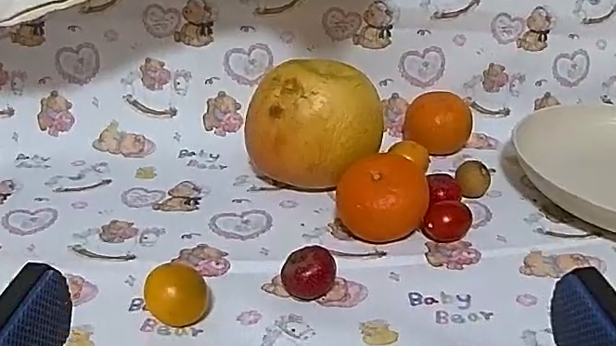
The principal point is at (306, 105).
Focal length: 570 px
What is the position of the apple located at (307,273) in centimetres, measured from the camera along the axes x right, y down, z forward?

(0.0, 7.7, 25.2)

